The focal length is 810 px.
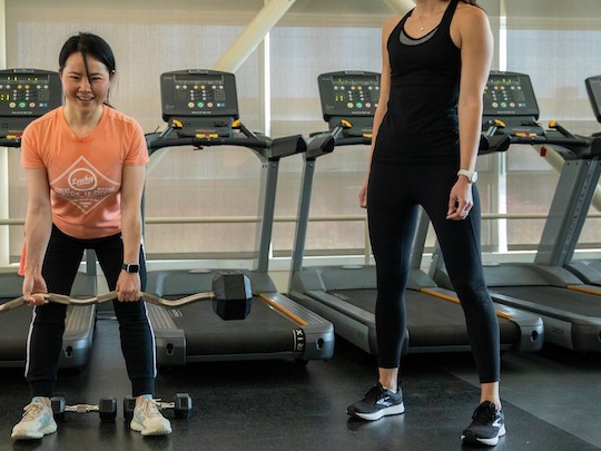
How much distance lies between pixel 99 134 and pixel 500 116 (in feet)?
9.91

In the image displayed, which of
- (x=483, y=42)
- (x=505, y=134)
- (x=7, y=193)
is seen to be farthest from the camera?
(x=7, y=193)

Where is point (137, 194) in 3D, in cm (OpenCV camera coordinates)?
(-51, -10, 253)

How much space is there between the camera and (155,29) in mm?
5730

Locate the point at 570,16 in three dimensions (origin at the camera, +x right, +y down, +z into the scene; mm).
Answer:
(2108, -1635, 6367)

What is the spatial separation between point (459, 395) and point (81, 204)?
1.66m

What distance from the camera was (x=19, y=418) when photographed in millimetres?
2910

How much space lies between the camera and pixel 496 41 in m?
6.27

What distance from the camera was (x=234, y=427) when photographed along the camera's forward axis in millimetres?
2816

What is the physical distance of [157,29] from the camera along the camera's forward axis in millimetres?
5731

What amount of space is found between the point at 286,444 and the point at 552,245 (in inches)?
127

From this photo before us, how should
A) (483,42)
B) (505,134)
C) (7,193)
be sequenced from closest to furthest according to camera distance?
(483,42), (505,134), (7,193)

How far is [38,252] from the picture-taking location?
2.49m

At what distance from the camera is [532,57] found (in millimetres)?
6330

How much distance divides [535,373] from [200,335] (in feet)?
4.93

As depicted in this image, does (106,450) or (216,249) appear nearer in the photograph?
(106,450)

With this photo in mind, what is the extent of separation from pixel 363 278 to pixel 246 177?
1.39 m

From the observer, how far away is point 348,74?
4.85m

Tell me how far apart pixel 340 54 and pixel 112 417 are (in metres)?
3.83

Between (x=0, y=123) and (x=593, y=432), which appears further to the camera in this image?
(x=0, y=123)

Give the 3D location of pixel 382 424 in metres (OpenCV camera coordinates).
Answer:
(0.28, 0.68, 2.81)

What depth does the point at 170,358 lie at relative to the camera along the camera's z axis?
3408 mm

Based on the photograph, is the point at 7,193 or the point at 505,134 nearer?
the point at 505,134
